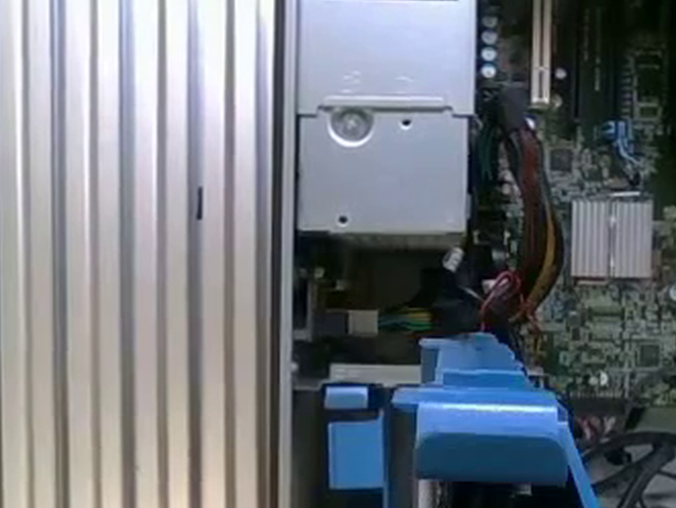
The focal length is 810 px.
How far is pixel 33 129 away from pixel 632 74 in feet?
1.113

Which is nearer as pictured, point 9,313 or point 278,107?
point 278,107

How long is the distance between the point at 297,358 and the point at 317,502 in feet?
0.328

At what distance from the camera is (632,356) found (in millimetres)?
430

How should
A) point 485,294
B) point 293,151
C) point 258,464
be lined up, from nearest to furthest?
point 293,151 < point 485,294 < point 258,464

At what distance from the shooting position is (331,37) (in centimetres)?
30.5

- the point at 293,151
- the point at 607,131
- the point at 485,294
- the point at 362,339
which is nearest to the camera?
the point at 293,151

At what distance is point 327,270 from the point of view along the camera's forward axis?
0.340 m

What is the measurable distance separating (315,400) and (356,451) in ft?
0.087

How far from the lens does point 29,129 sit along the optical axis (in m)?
0.491

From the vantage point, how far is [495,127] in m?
0.400

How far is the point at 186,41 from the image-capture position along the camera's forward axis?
0.487 m

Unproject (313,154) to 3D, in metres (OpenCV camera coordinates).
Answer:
(-0.008, -0.036, 0.305)

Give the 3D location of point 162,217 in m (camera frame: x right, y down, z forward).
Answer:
(-0.101, -0.020, 0.483)

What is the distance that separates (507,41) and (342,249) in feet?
0.548

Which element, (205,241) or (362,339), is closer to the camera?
(362,339)

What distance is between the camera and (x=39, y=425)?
47.9cm

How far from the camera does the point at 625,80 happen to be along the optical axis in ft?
1.432

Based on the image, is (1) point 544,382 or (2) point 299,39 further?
(1) point 544,382

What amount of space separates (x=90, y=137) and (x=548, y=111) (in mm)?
260

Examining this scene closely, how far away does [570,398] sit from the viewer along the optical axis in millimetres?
429

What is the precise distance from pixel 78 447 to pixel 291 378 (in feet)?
0.760

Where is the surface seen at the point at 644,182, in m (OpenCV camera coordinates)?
(0.167, -0.039, 0.433)
